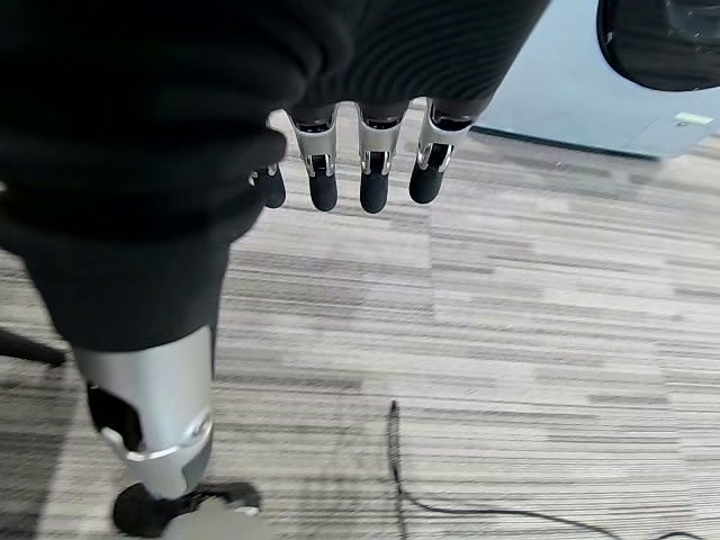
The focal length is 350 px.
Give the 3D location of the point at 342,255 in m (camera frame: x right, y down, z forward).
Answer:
(0.000, -0.059, 0.658)

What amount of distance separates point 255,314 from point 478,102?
55.2 centimetres

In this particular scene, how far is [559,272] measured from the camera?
0.70 metres

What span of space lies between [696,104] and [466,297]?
21.42 inches

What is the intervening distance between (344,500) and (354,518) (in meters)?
0.03

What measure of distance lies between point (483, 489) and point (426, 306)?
29.8cm

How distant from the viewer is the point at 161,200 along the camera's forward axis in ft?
0.20

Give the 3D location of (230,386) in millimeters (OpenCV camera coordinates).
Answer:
(-177, 157, 559)

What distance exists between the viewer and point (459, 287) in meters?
0.66

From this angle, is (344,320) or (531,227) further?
(531,227)

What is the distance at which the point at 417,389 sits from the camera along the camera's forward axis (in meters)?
0.58

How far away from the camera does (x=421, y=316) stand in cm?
63.0

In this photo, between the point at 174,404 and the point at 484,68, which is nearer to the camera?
the point at 484,68

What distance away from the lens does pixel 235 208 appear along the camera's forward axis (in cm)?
7.4

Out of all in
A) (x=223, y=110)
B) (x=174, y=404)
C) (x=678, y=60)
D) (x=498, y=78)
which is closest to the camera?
(x=223, y=110)

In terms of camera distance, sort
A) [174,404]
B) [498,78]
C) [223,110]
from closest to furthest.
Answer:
[223,110] → [498,78] → [174,404]

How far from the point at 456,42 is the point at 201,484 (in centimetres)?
59.0

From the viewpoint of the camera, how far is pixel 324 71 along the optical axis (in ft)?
0.23

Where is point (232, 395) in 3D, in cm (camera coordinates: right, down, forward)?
(-17.2, 16.9, 55.5)

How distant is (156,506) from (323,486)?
0.22m

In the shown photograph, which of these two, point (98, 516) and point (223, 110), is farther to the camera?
point (98, 516)

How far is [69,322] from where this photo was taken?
0.228 ft

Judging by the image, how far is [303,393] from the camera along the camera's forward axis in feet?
1.85
